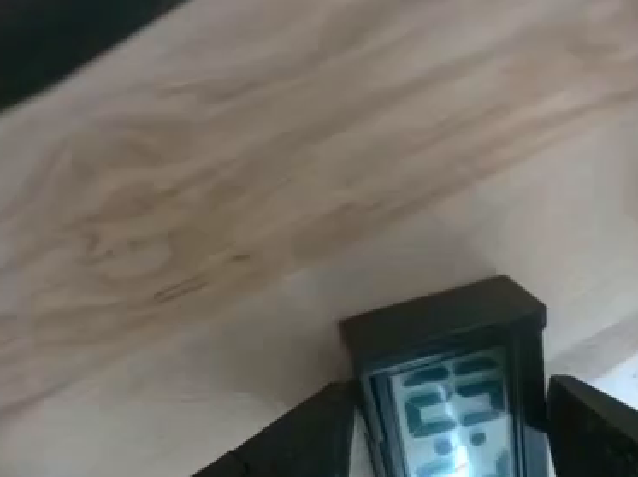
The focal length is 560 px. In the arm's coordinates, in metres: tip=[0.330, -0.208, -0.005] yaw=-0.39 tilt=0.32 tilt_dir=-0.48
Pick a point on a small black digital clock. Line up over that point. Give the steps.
Small black digital clock: at (447, 359)
Spot straight below the gripper: (455, 404)
Offset right in the picture ≈ -0.005 m
Offset up in the picture ≈ 0.015 m
Picture right, in the arm's axes = (cos(yaw), sin(yaw)) = (cos(-0.39), sin(-0.39)) = (0.925, -0.380)
Picture up, in the arm's axes = (-sin(yaw), cos(yaw)) = (0.380, 0.925)
Move = offset right * picture right + offset up * picture up = -0.005 * (0.925, -0.380) + 0.015 * (0.380, 0.925) = (0.001, 0.016) m
Target = tip + move = (0.330, -0.208) + (0.001, 0.016) = (0.331, -0.192) m
Length of the move = sqrt(0.001^2 + 0.016^2) = 0.016 m
Lined up already (within 0.02 m)? 0.016 < 0.02, so yes
